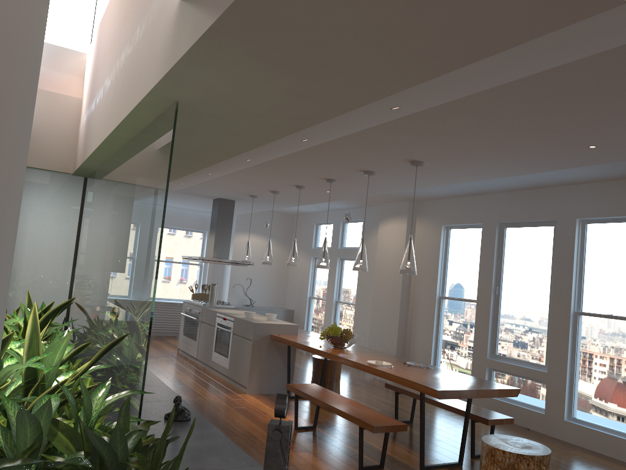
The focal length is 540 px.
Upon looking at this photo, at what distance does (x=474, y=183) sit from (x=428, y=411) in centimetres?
273

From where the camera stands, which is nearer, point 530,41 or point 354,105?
point 530,41

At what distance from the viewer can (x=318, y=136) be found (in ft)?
12.2

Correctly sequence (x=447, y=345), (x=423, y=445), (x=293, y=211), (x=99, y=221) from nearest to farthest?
(x=423, y=445), (x=99, y=221), (x=447, y=345), (x=293, y=211)

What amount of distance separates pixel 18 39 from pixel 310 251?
9.11 m

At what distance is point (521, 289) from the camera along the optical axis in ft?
21.1

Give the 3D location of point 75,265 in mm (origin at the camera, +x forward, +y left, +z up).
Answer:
(5753, 2520, -321)

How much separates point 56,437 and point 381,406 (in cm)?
482

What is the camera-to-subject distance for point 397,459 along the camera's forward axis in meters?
4.49

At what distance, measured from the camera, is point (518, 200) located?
21.4 feet

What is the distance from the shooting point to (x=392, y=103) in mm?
2733

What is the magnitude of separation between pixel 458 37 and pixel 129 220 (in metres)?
2.45

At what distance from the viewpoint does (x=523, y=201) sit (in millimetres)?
6457

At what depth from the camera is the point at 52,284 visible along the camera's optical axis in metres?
5.74

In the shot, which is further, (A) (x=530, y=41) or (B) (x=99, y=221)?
(B) (x=99, y=221)

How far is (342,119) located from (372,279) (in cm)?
609

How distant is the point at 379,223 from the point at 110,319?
18.6 ft

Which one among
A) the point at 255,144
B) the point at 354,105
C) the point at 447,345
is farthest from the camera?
the point at 447,345

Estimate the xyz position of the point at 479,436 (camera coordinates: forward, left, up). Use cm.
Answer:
(550, -169, -204)

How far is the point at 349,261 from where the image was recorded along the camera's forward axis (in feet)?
31.9

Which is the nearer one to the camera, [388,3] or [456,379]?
[388,3]

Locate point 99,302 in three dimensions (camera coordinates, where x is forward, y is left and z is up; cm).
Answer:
(410, 161, -51)

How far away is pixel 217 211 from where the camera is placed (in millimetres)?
8518
